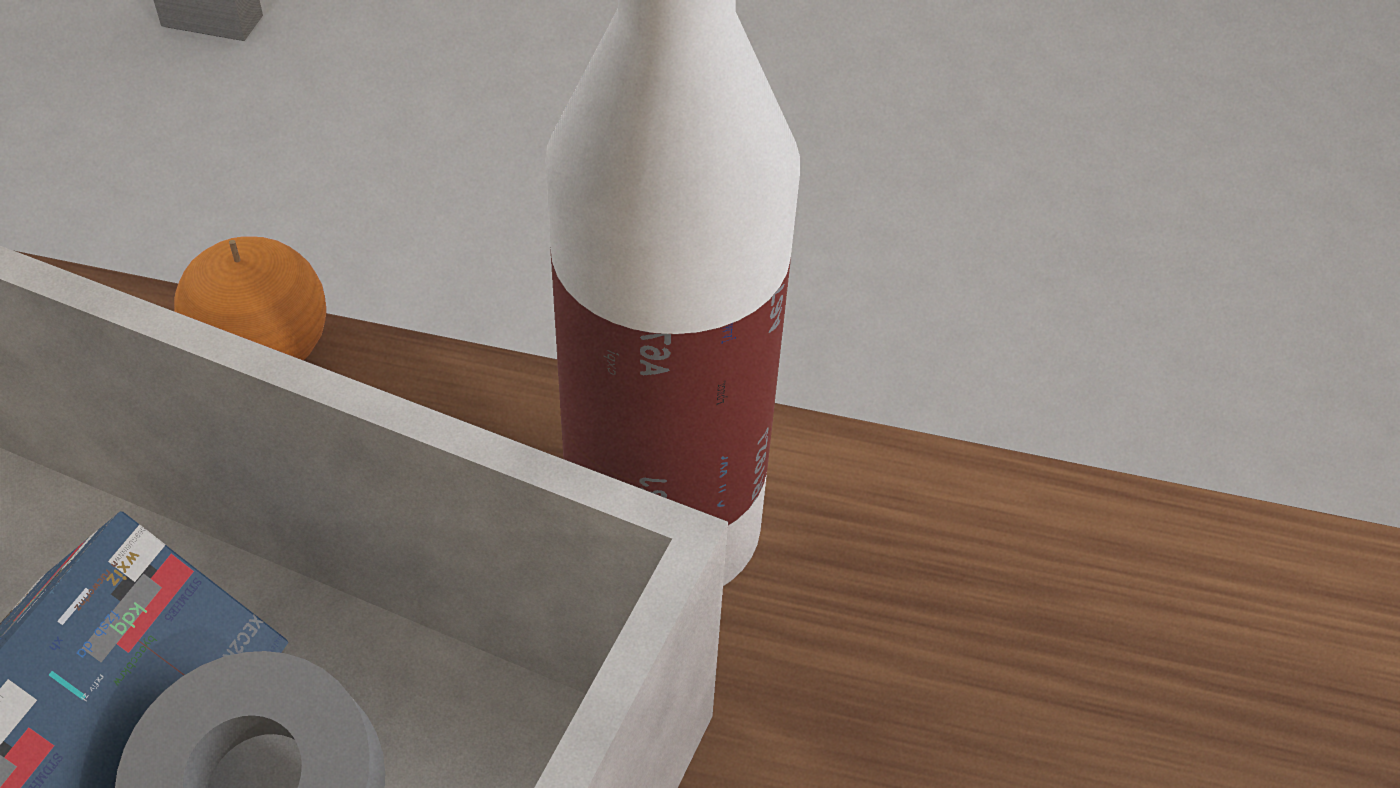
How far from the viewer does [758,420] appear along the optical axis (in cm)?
49.9

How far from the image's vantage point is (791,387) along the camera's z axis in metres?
1.860

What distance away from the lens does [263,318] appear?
22.98 inches

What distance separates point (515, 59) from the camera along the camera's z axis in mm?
2271

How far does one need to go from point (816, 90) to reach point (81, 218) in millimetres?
1071

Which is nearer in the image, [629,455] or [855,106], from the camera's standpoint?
[629,455]

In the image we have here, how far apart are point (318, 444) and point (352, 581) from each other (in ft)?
0.269

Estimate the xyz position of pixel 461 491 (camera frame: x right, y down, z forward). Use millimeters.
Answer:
(-75, 31, 463)

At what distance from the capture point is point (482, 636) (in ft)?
1.738

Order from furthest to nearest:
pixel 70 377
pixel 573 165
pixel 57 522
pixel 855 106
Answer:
pixel 855 106 > pixel 57 522 > pixel 70 377 > pixel 573 165

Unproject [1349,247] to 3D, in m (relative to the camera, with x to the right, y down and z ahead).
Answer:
(0.906, -0.204, 2.059)

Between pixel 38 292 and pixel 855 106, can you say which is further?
pixel 855 106

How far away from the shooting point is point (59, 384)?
1.730 ft

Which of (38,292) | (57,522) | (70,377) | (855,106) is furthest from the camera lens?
(855,106)

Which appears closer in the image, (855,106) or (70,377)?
(70,377)

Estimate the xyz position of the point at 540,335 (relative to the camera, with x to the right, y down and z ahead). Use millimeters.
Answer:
(-206, -75, 1903)

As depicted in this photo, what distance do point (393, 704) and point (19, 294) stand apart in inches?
7.41

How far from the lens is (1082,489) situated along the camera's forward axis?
0.598 metres

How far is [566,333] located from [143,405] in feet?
0.517

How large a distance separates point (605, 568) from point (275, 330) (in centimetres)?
20.5

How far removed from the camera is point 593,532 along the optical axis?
447mm

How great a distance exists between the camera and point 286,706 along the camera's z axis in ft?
1.330

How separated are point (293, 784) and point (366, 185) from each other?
1664 millimetres
